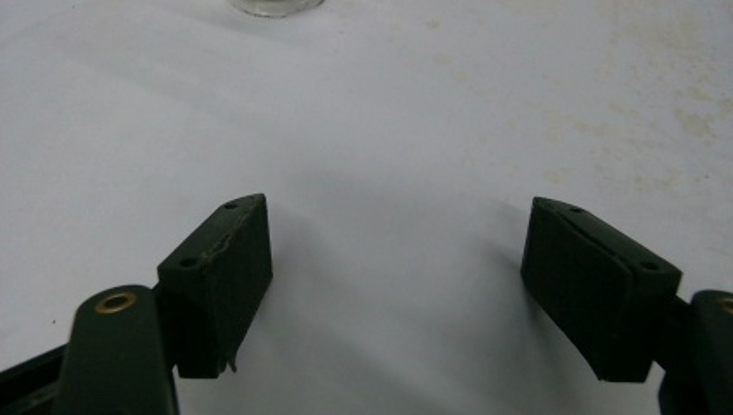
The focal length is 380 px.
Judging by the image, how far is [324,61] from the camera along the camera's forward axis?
144 mm

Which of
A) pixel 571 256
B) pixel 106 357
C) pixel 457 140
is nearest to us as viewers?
pixel 106 357

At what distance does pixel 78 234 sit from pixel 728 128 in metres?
0.215

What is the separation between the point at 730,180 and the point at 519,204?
0.071 m

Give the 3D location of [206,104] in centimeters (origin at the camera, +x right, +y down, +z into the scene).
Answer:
(-5.7, -3.7, 13.3)

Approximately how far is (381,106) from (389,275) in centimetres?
6.2

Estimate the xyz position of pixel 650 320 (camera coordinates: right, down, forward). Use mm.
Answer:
(47, 19, 62)

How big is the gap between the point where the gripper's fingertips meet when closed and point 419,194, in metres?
0.014

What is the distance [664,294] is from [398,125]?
0.293 ft

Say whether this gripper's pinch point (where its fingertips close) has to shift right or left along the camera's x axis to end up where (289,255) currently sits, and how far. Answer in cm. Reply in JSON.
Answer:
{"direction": "left", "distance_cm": 3.1}

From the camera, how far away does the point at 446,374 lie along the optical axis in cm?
9.3

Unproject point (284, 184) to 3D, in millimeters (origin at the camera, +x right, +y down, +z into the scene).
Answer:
(-26, -7, 118)

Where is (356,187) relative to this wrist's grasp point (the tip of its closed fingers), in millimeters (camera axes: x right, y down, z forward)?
(-12, -13, 5)

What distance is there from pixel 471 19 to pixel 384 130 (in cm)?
7.1

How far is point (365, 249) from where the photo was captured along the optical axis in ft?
0.354

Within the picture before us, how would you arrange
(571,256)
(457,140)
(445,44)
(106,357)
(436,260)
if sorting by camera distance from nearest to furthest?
(106,357)
(571,256)
(436,260)
(457,140)
(445,44)

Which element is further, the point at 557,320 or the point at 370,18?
the point at 370,18

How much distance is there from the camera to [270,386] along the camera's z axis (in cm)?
9.1

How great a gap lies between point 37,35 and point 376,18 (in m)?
0.136

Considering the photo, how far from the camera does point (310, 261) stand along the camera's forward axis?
0.106 meters

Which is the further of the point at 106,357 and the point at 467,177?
the point at 467,177

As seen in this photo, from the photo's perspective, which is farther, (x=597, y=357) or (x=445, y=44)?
(x=445, y=44)

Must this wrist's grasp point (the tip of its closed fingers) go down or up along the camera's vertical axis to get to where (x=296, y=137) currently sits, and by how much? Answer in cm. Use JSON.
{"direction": "up", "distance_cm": 3.0}

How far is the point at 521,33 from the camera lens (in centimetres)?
15.3

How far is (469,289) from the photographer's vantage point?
0.338 feet

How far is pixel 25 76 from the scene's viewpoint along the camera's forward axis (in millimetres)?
139

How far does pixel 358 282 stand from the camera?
103mm
